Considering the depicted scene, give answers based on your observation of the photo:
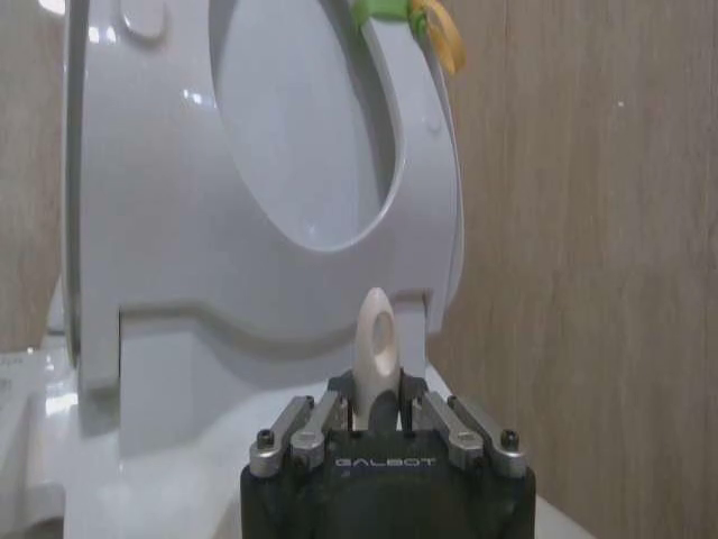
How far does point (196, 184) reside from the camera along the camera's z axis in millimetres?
254

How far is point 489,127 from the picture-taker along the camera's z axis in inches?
29.79

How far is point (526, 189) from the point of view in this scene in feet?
2.269

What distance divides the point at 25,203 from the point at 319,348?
0.423m

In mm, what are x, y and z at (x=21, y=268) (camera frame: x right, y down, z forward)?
(-424, -4, 461)

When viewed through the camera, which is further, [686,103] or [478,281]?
[478,281]

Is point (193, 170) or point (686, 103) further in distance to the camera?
point (686, 103)

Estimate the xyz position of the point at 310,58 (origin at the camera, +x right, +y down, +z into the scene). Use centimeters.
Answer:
(-5.8, -18.9, 43.0)

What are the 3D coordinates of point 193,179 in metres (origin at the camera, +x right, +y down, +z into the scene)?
(-0.115, -0.049, 0.253)

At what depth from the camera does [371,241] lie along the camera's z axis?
1.145 ft

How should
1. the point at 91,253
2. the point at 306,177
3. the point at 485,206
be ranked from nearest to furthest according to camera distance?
the point at 91,253
the point at 306,177
the point at 485,206

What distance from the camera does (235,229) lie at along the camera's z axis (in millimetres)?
270

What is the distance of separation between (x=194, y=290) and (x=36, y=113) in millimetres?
405

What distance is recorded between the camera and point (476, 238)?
30.56 inches

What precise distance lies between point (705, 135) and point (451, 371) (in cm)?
51.8

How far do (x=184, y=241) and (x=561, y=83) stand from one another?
664 mm

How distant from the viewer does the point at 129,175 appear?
0.232m

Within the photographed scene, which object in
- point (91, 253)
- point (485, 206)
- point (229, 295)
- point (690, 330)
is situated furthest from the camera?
point (485, 206)

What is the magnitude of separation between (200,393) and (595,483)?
0.617 m

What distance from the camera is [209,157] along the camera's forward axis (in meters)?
0.260

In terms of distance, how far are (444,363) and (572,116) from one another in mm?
450

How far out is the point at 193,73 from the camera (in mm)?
263

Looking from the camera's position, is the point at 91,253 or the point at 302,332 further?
the point at 302,332
